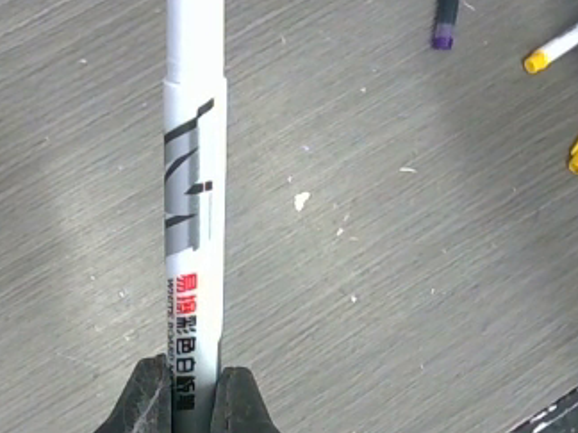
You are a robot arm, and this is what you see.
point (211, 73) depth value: 106mm
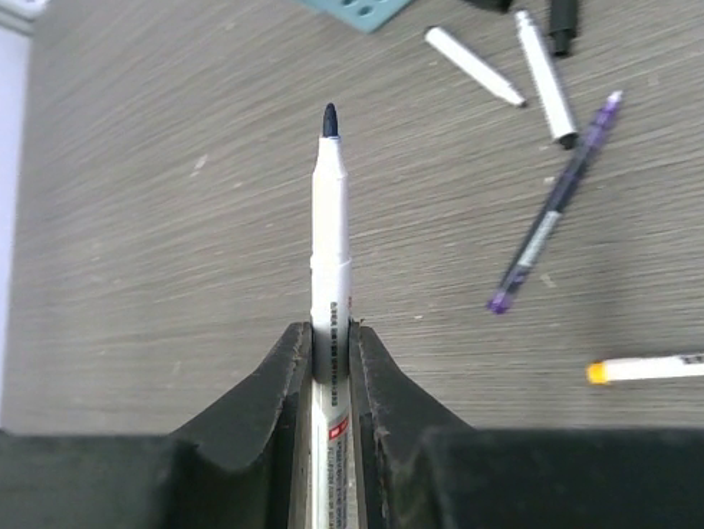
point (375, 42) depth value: 373mm
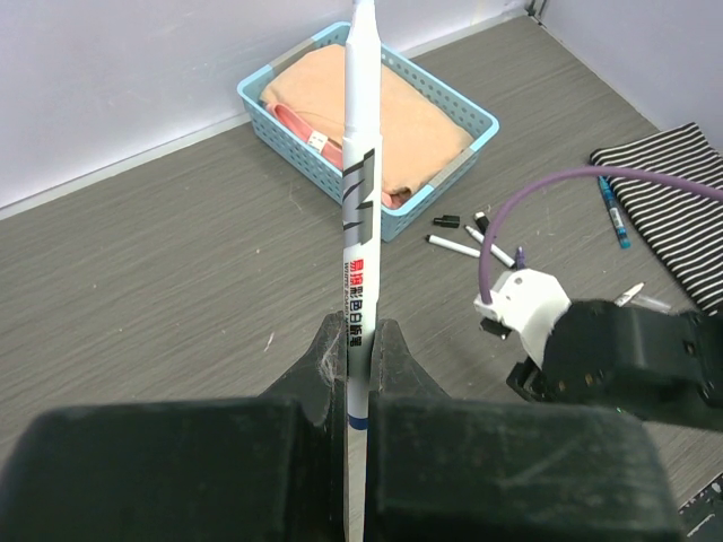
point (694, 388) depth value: 231mm
